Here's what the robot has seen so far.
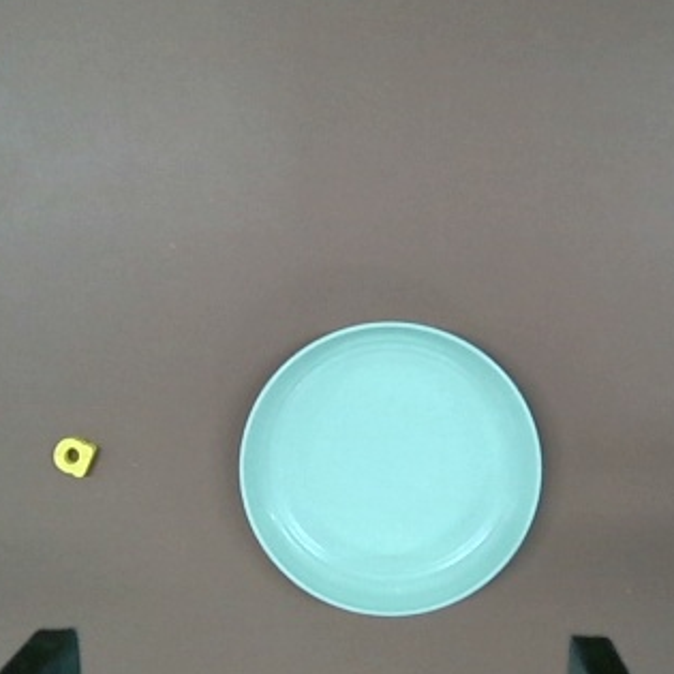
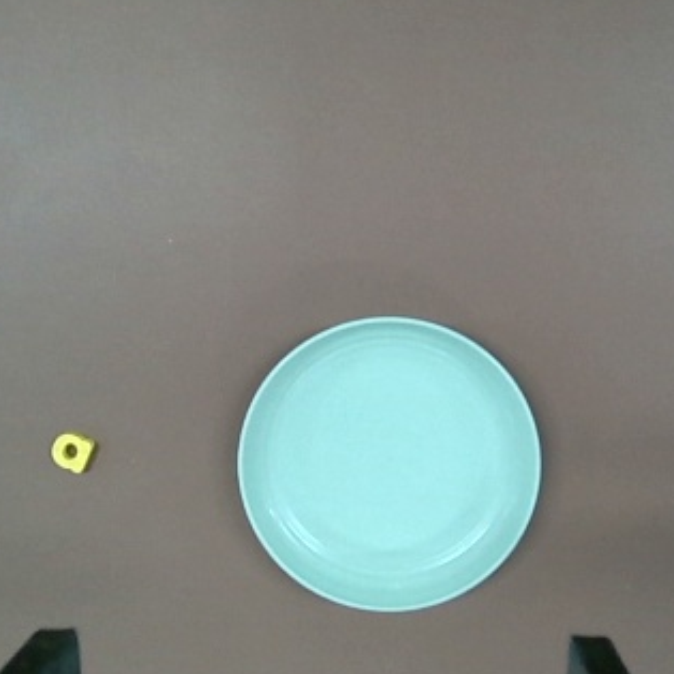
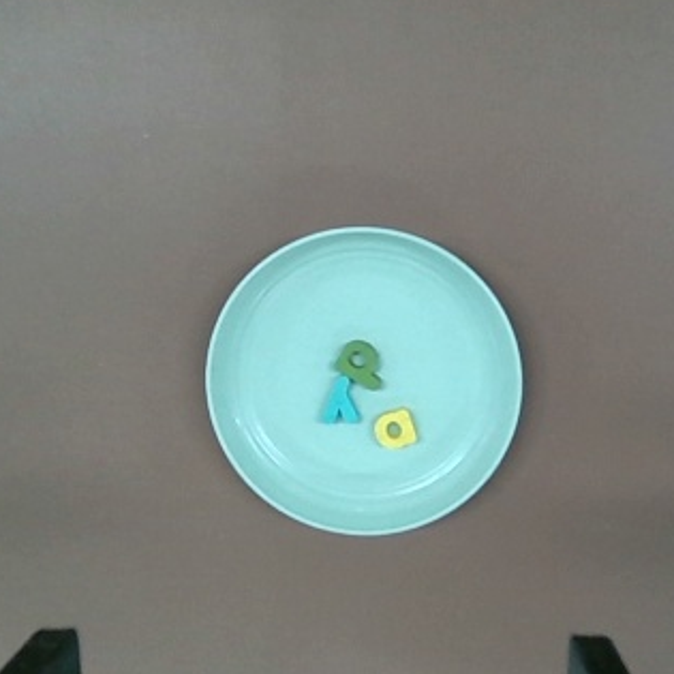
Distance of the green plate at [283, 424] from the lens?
Its depth is about 21.5 in.
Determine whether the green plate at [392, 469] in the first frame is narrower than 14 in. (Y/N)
Y
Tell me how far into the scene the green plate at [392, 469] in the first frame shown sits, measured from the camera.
Close to 22.3 in.
